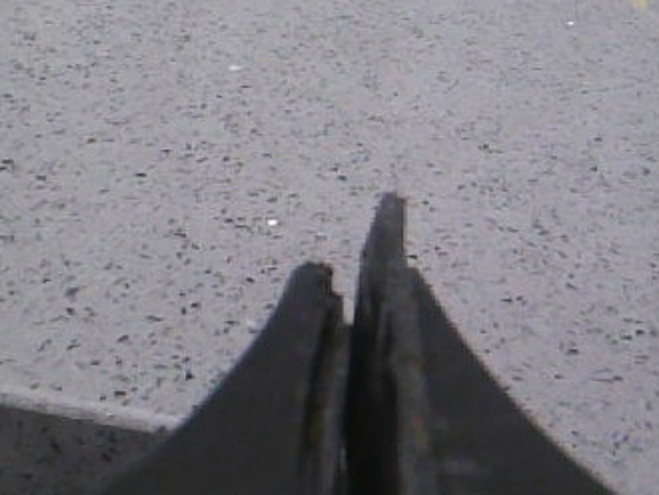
The camera is separated from pixel [398, 16] by 36.8cm.
Pixel [346, 48] lies at a distance from pixel [576, 282] of about 13.5cm.
From the lens, pixel [20, 478] is about 20.3cm away.
